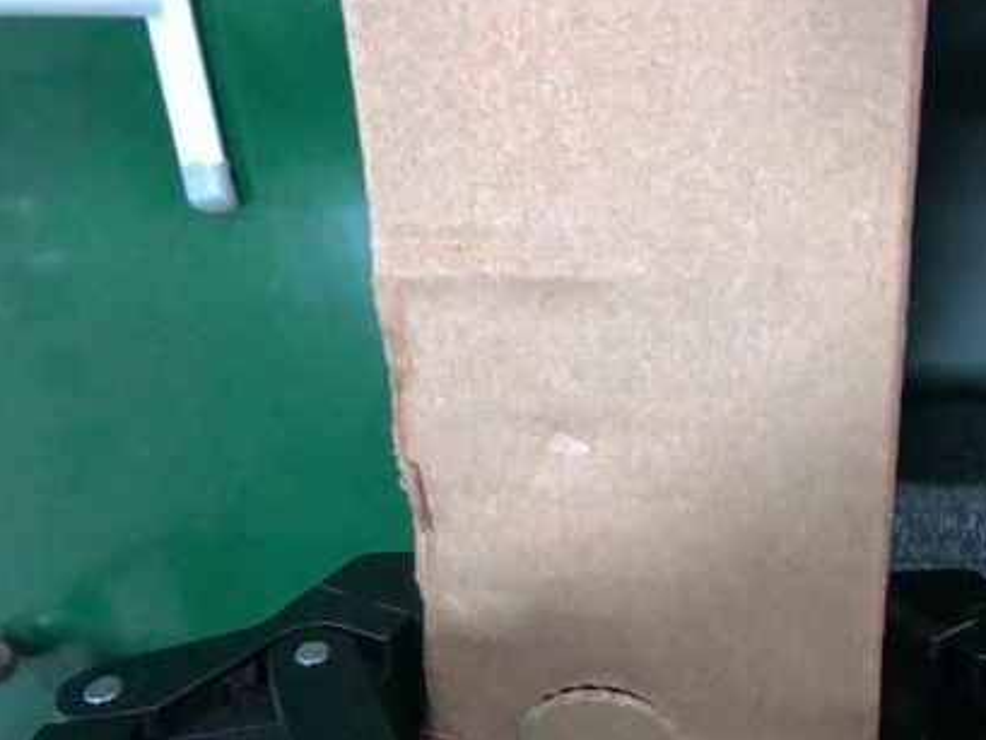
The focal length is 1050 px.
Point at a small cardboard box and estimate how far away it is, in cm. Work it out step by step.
Location: (644, 331)
Edges: (392, 438), (894, 437)
Apparent span = √((894 - 392)² + (438 - 437)²) = 502 px
Real span ≈ 5.7 cm
Distance = focal length · real span / apparent span = 1050 · 5.7 / 502 = 11.9 cm
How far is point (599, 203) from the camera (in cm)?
11.0
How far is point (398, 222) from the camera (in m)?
0.115
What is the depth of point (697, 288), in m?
0.111
